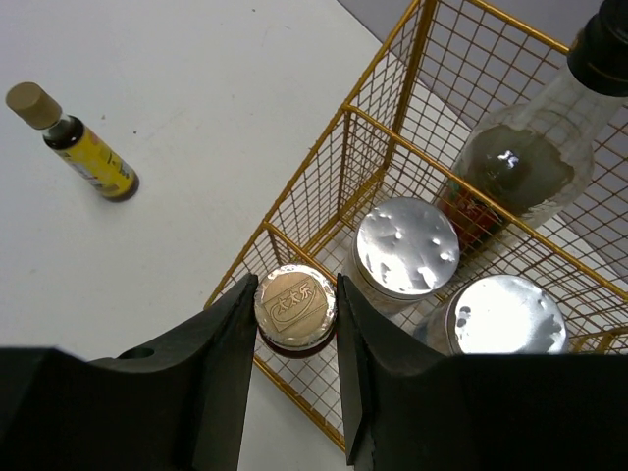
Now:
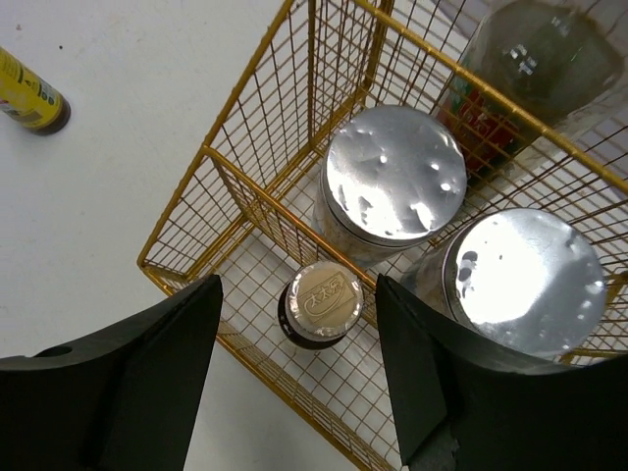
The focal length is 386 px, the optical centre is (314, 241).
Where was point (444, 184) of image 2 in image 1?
[442, 255]
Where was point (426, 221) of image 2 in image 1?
[430, 281]
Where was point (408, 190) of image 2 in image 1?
[416, 259]
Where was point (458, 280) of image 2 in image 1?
[457, 326]
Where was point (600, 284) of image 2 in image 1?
[563, 332]
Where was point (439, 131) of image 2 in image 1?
[439, 216]
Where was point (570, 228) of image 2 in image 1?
[540, 290]
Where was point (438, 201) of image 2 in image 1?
[438, 267]
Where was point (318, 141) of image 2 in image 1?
[344, 213]
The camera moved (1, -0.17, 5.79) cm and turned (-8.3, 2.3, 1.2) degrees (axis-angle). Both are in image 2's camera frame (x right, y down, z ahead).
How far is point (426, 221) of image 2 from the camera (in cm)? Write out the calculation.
Match in image 1: (430, 281)
Lens distortion: small
With the camera's turn undone = (430, 281) rotated by (8.3, -2.3, -1.2) degrees = (413, 223)
Shift in x = 413 - 426 = -13 px
Pixels from centre = 413 - 314 = 99 px
Depth = (focal length × move right - pixels from centre × move ahead) / shift = (386 × 1 - 99 × 5.79) / (-13) = (386 - 573.21) / (-13) = -187.21 / (-13) = 14.4 cm
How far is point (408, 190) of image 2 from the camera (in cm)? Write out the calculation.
Match in image 1: (416, 259)
Lens distortion: small
With the camera's turn undone = (416, 259) rotated by (8.3, -2.3, -1.2) degrees = (400, 201)
Shift in y = 201 - 190 = 11 px
Pixels from centre = 201 - 241 = -40 px
Depth = (focal length × move down - pixels from centre × move ahead) / shift = (386 × (-0.17) - (-40) × 5.79) / 11 = (-65.62 - (-231.6)) / 11 = 165.98 / 11 = 15.1 cm
